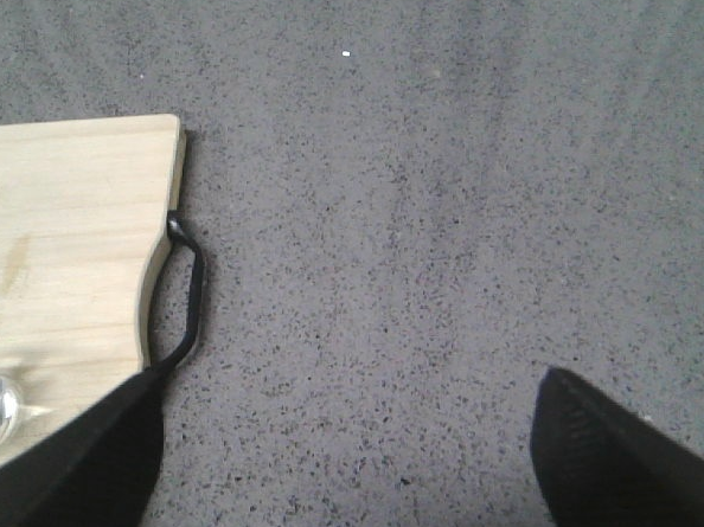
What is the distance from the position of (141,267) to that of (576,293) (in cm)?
22.8

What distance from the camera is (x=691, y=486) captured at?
7.3cm

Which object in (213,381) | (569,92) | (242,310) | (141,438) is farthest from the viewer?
(569,92)

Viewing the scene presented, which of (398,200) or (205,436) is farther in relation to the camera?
(398,200)

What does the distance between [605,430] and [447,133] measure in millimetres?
318

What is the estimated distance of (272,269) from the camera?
0.321m

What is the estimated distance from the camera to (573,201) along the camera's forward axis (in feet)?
1.132

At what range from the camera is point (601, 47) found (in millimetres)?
436

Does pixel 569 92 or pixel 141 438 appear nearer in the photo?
pixel 141 438

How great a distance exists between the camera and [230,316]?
304 millimetres

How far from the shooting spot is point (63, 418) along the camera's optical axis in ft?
0.836

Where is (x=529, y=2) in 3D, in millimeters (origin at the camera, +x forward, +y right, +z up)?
(476, 146, 214)

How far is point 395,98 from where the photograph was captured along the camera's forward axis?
40.8 cm

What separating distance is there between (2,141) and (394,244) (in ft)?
0.827

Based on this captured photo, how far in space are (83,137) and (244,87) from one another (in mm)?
116

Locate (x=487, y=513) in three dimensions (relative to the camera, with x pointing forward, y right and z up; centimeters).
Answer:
(24.3, 5.6, -10.4)

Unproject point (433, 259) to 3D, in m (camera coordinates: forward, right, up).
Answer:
(0.322, 0.045, 0.002)

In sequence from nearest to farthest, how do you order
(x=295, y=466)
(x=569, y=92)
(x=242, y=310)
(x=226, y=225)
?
(x=295, y=466), (x=242, y=310), (x=226, y=225), (x=569, y=92)

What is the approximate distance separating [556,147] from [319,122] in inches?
6.18

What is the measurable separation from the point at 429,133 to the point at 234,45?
178mm

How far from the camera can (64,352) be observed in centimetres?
27.4

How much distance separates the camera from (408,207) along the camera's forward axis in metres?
0.346

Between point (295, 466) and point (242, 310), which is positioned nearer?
point (295, 466)
